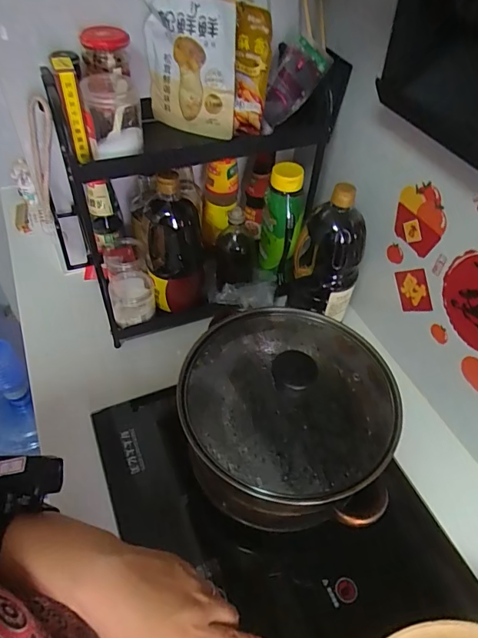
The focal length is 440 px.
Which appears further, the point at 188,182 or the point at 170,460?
the point at 170,460

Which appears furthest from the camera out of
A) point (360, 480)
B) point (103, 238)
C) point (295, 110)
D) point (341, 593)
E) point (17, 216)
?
point (17, 216)

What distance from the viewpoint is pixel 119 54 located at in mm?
574

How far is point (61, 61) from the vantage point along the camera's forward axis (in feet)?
1.694

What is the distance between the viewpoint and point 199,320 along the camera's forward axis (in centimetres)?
80.1

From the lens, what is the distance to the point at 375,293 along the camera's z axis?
0.945 meters

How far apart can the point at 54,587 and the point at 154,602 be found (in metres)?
0.075

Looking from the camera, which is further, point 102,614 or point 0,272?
point 0,272

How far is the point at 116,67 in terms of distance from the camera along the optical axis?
1.840 ft

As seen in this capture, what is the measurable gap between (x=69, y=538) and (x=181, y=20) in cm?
61.2

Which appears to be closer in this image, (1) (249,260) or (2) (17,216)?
(1) (249,260)

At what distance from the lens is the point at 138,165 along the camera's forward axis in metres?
0.618

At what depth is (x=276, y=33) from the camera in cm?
70.4

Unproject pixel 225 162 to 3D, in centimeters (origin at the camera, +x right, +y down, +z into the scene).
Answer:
(-2.3, -26.3, 74.0)

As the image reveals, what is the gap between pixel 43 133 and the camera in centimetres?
61.1

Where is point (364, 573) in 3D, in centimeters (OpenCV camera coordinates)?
(29.1, 58.9, 101.6)

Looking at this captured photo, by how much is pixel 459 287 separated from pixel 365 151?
0.935 feet

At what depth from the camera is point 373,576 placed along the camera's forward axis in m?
1.010

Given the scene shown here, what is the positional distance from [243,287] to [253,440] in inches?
12.11

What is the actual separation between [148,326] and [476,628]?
0.603m

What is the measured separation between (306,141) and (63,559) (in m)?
0.649

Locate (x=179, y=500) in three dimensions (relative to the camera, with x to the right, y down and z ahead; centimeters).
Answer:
(-17.9, 54.7, 132.2)

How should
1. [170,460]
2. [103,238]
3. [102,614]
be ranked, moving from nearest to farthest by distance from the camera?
1. [102,614]
2. [103,238]
3. [170,460]
